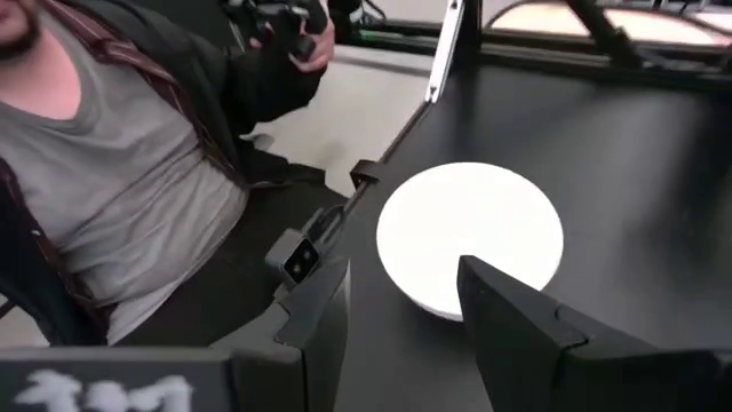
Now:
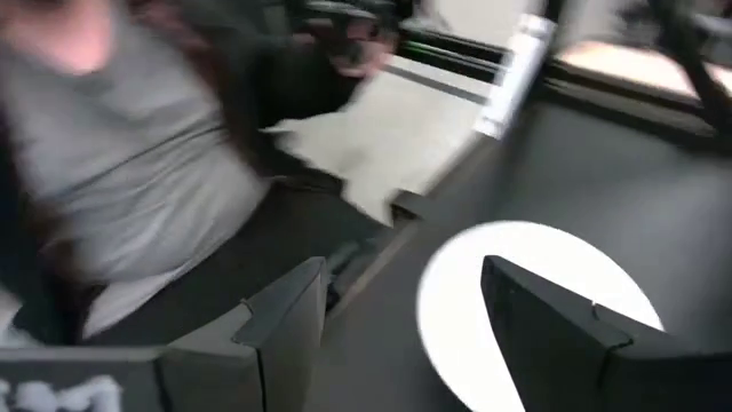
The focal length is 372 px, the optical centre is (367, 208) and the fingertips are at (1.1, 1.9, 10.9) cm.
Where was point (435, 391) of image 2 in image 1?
[415, 319]
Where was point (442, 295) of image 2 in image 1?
[404, 241]
